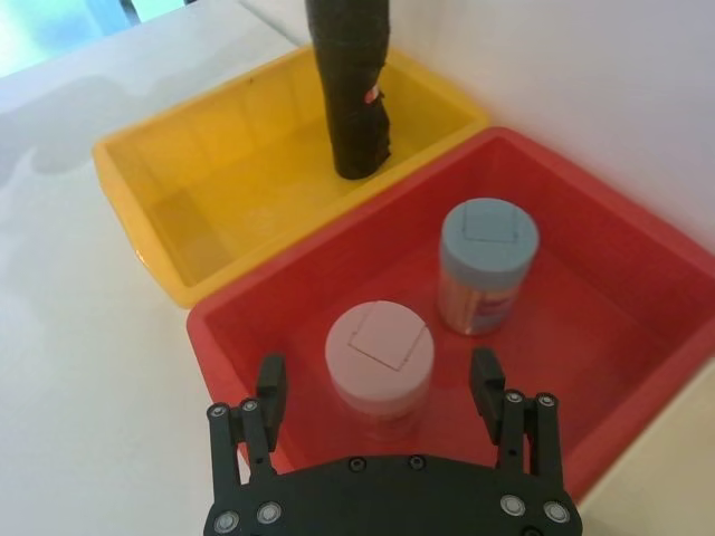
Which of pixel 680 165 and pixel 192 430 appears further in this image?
pixel 192 430

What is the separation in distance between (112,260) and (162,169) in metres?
0.085

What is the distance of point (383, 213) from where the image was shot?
0.273 meters

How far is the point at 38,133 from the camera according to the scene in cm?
45.6

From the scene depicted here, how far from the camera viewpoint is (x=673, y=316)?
25.4cm

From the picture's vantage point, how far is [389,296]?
30.8 centimetres

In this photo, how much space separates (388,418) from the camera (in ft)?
0.683

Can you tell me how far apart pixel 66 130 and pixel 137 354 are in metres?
0.296

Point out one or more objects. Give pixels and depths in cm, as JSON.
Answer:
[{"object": "pink-lidded jar", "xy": [380, 352], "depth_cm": 20.0}]

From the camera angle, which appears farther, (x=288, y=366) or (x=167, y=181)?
(x=167, y=181)

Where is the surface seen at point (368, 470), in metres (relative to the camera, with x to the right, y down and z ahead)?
(0.003, 0.052, 0.111)

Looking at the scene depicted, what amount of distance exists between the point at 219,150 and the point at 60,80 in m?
0.286

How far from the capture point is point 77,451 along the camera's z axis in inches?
10.65

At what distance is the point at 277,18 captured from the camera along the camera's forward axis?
1.720 ft

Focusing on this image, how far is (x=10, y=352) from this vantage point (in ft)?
1.030

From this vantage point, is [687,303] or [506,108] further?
[506,108]

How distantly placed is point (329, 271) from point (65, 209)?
0.899 ft

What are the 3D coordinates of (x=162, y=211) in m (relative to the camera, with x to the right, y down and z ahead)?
(-0.165, -0.047, 0.372)
